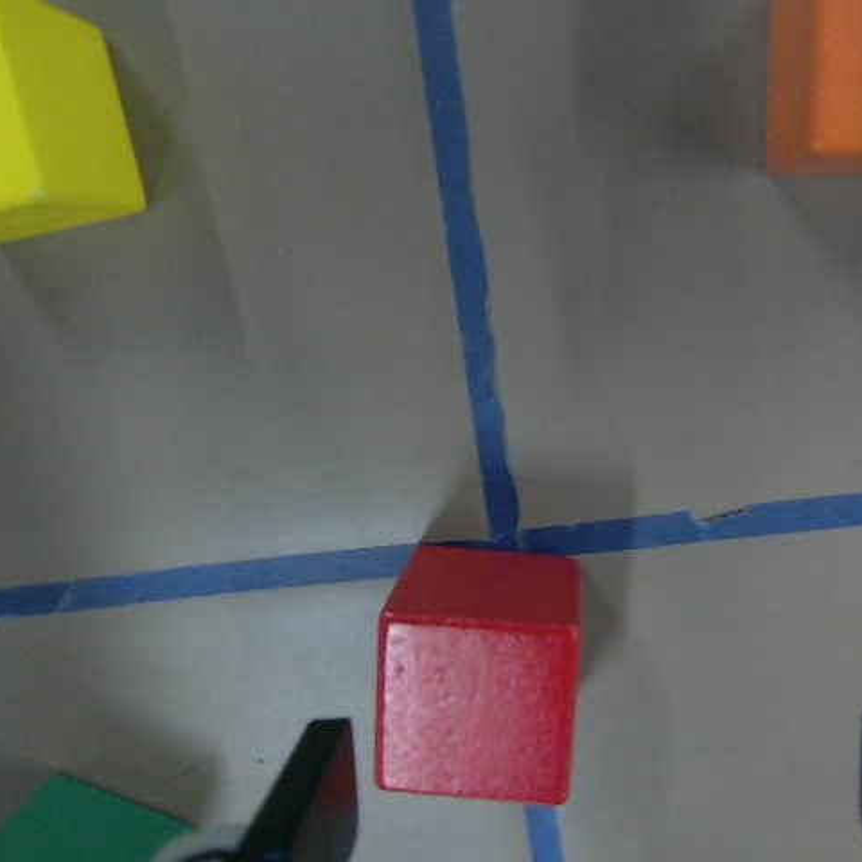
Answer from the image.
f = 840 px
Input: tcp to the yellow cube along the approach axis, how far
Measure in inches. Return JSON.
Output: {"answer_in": 1.6}
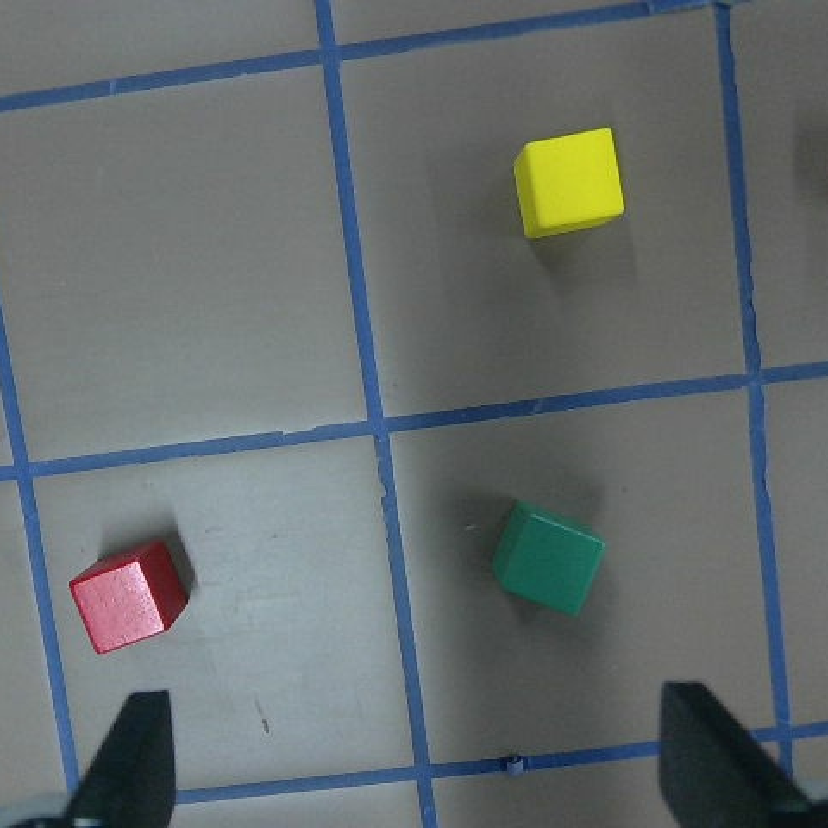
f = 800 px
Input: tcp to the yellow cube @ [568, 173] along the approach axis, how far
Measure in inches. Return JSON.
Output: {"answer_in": 12.3}
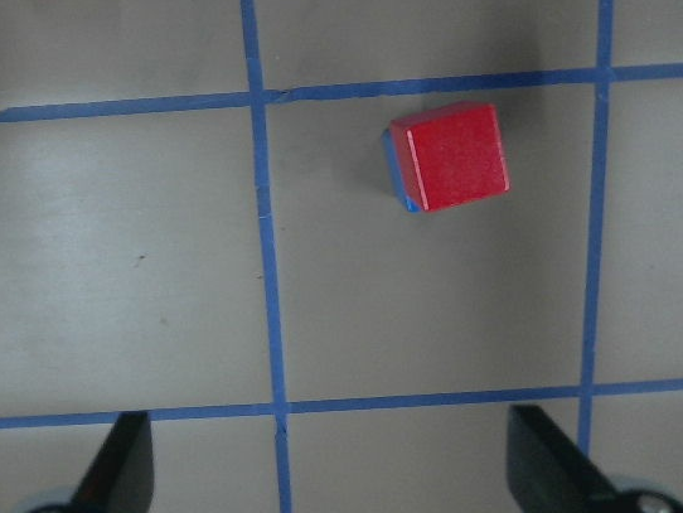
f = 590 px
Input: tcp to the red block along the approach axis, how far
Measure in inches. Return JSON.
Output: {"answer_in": 6.8}
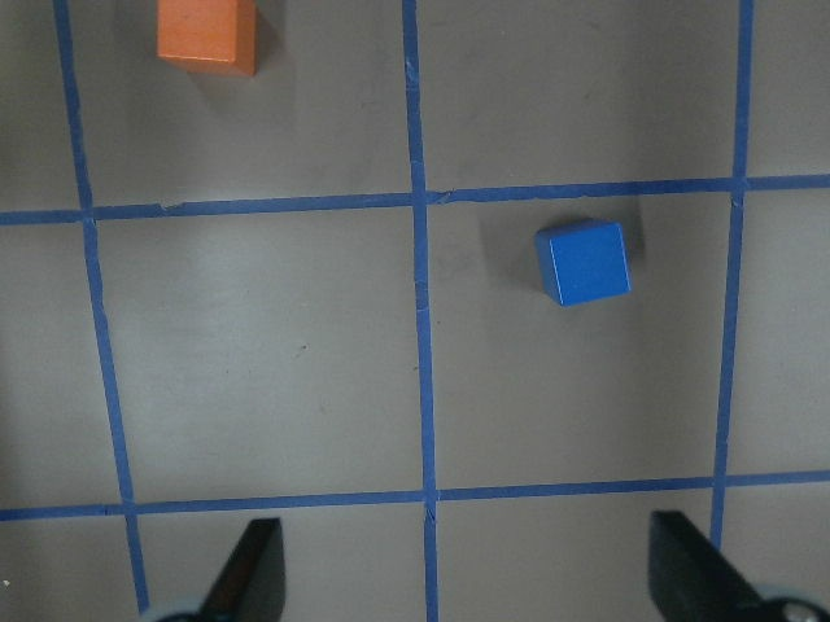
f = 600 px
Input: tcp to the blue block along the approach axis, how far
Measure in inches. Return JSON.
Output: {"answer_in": 10.1}
